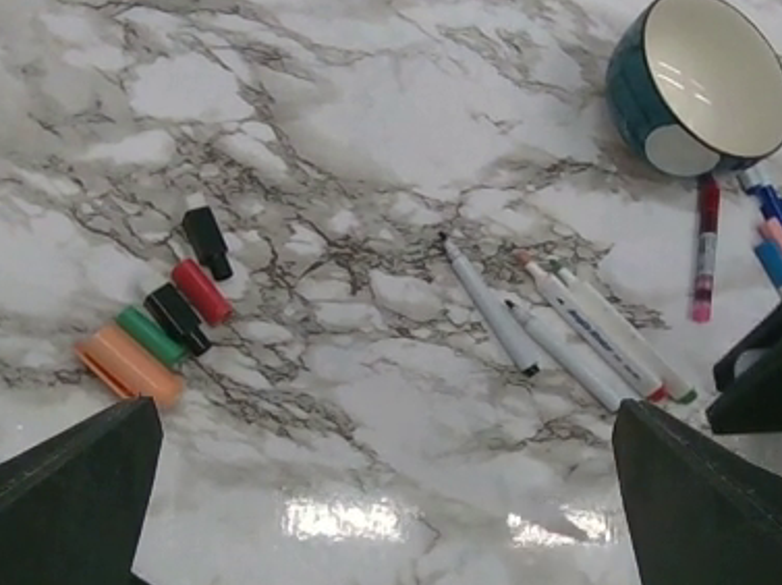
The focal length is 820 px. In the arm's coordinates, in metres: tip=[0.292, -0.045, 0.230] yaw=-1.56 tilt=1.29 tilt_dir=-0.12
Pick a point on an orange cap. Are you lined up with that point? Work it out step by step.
Orange cap: pixel (108, 351)
Spot straight below the gripper: (193, 543)
Error right in the picture ≈ -0.044 m
Error up in the picture ≈ 0.070 m
Picture right, in the arm's axes = (cos(yaw), sin(yaw)) = (cos(-1.56), sin(-1.56)) = (0.011, -1.000)
Picture up, in the arm's axes = (-sin(yaw), cos(yaw)) = (1.000, 0.011)
Move = error right · picture right + error up · picture up = -0.044 · (0.011, -1.000) + 0.070 · (1.000, 0.011) = (0.070, 0.045) m
New position = tip + move = (0.292, -0.045) + (0.070, 0.045) = (0.362, 0.000) m
Distance to move = √(0.070² + 0.045²) = 0.083 m
Lined up (within 0.02 m)? 0.083 ≥ 0.02, so no
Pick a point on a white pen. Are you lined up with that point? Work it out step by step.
White pen: pixel (505, 326)
Spot straight below the gripper: (193, 543)
Error right in the picture ≈ 0.145 m
Error up in the picture ≈ 0.115 m
Picture right, in the arm's axes = (cos(yaw), sin(yaw)) = (cos(-1.56), sin(-1.56)) = (0.011, -1.000)
Picture up, in the arm's axes = (-sin(yaw), cos(yaw)) = (1.000, 0.011)
Move = error right · picture right + error up · picture up = 0.145 · (0.011, -1.000) + 0.115 · (1.000, 0.011) = (0.117, -0.144) m
New position = tip + move = (0.292, -0.045) + (0.117, -0.144) = (0.409, -0.189) m
Distance to move = √(0.117² + (-0.144)²) = 0.186 m
Lined up (within 0.02 m)? 0.186 ≥ 0.02, so no
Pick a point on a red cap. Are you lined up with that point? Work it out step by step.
Red cap: pixel (191, 279)
Spot straight below the gripper: (193, 543)
Error right in the picture ≈ -0.014 m
Error up in the picture ≈ 0.111 m
Picture right, in the arm's axes = (cos(yaw), sin(yaw)) = (cos(-1.56), sin(-1.56)) = (0.011, -1.000)
Picture up, in the arm's axes = (-sin(yaw), cos(yaw)) = (1.000, 0.011)
Move = error right · picture right + error up · picture up = -0.014 · (0.011, -1.000) + 0.111 · (1.000, 0.011) = (0.111, 0.015) m
New position = tip + move = (0.292, -0.045) + (0.111, 0.015) = (0.403, -0.030) m
Distance to move = √(0.111² + 0.015²) = 0.112 m
Lined up (within 0.02 m)? 0.112 ≥ 0.02, so no
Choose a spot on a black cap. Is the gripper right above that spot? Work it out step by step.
Black cap: pixel (177, 316)
Spot straight below the gripper: (193, 543)
Error right in the picture ≈ -0.018 m
Error up in the picture ≈ 0.092 m
Picture right, in the arm's axes = (cos(yaw), sin(yaw)) = (cos(-1.56), sin(-1.56)) = (0.011, -1.000)
Picture up, in the arm's axes = (-sin(yaw), cos(yaw)) = (1.000, 0.011)
Move = error right · picture right + error up · picture up = -0.018 · (0.011, -1.000) + 0.092 · (1.000, 0.011) = (0.092, 0.019) m
New position = tip + move = (0.292, -0.045) + (0.092, 0.019) = (0.384, -0.026) m
Distance to move = √(0.092² + 0.019²) = 0.094 m
Lined up (within 0.02 m)? 0.094 ≥ 0.02, so no
